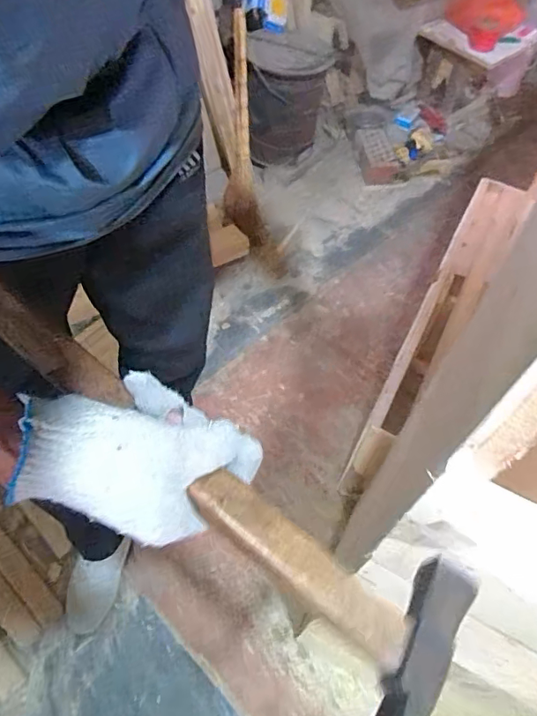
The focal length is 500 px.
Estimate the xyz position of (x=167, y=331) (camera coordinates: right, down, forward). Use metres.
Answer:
(-0.152, -0.041, 0.751)

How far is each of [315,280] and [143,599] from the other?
995 millimetres

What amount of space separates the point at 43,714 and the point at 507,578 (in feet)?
3.156

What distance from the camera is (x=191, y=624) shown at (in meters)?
0.994

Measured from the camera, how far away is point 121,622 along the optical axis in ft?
3.332

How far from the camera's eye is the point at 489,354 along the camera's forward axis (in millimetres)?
1157

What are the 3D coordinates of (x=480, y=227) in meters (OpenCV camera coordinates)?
(0.540, -0.334, 1.262)

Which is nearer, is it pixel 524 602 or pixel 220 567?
pixel 524 602

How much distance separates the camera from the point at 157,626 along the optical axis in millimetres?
1011

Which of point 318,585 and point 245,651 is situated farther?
point 245,651

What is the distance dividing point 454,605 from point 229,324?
1.180 m

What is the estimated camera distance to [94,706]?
0.950 metres

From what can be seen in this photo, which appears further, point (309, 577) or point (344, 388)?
point (344, 388)

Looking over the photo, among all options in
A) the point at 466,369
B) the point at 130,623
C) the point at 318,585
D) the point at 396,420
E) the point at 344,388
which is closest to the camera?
the point at 318,585

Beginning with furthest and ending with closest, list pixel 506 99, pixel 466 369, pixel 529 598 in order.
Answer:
pixel 506 99 > pixel 466 369 > pixel 529 598

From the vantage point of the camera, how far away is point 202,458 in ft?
0.975

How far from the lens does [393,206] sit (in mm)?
1772

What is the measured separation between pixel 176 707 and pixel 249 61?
168.3 centimetres

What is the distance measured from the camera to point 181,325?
0.751 metres

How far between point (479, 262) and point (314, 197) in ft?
2.402

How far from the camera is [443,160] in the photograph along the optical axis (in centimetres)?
185.6

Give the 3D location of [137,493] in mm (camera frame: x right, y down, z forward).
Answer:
(-73, 76, 281)
